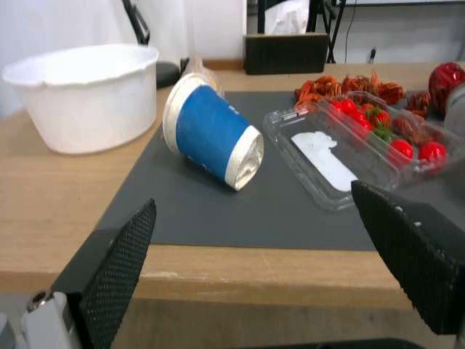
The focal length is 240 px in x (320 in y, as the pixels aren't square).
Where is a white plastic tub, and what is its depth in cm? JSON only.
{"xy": [82, 97], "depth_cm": 31.8}
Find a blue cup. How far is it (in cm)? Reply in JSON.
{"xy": [212, 138], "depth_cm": 27.5}
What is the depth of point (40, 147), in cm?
39.1
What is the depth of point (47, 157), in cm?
36.7
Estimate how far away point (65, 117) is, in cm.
32.9
